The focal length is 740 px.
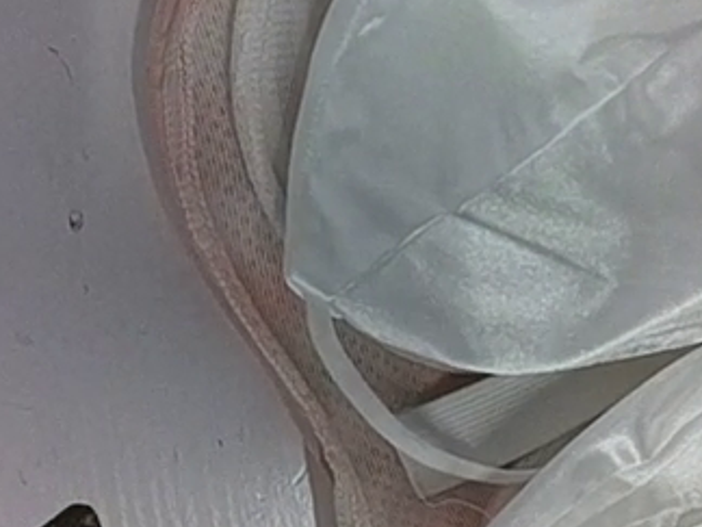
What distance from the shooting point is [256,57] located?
0.152 metres

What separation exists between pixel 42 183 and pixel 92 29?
4.0 centimetres

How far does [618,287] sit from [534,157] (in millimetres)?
36

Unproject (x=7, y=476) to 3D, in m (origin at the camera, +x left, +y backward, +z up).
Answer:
(0.088, -0.172, -0.055)

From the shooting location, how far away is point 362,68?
0.524ft

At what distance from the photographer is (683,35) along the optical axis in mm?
162

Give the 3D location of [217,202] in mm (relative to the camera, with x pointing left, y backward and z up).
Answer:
(28, -155, 12)

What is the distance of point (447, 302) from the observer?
0.164 meters

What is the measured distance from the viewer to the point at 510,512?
16.5 cm

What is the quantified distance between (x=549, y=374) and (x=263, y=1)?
0.366 ft

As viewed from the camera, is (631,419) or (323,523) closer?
(631,419)

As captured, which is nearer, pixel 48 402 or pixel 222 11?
pixel 222 11

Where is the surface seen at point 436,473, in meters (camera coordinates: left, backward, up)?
(-0.020, -0.177, -0.052)

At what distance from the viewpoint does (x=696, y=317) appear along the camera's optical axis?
16.4 centimetres

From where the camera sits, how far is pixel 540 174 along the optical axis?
0.168m

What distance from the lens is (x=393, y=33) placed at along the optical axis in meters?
0.159

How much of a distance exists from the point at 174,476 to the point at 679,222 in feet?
0.456

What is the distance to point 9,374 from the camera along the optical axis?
17.1cm

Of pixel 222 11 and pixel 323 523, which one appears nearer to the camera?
pixel 222 11

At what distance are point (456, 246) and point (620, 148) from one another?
47mm

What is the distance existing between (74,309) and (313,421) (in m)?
0.064
